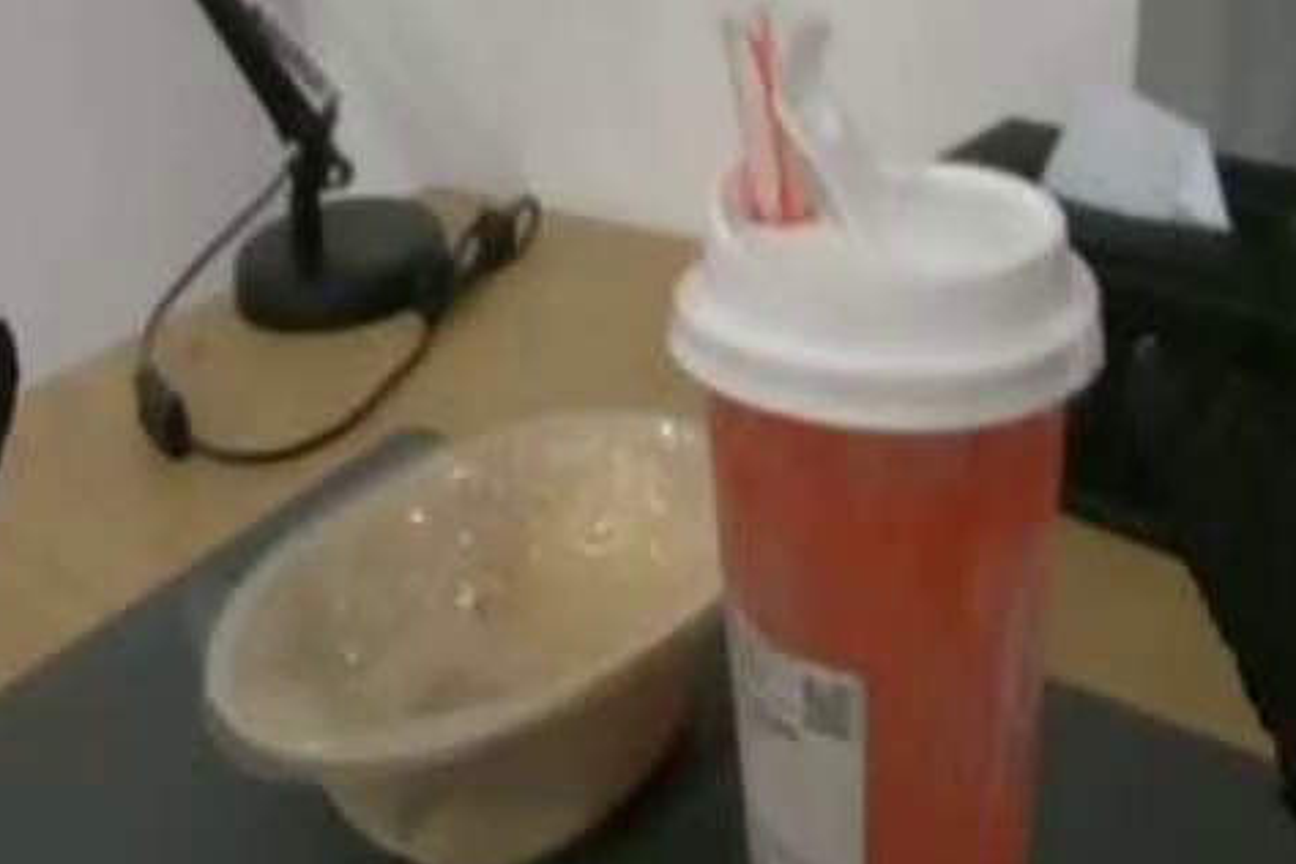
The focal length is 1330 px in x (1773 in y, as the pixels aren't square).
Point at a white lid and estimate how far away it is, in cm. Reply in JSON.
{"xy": [950, 318], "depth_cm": 25.6}
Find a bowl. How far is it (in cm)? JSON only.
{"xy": [468, 652], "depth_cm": 49.7}
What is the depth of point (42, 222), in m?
1.18
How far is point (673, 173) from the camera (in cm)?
91.7
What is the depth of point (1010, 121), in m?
0.68
